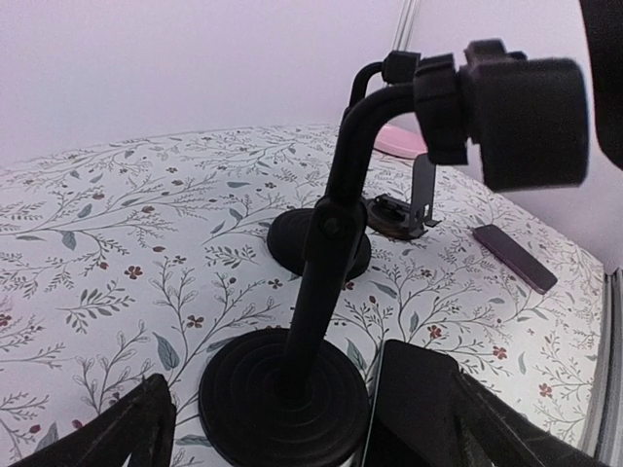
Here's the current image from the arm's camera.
The fingertips would draw level with the black phone at (504, 248) after a forward move of 31 cm.
The off-center distance of the black phone at (504, 248) from the gripper centerline is 29 cm right.
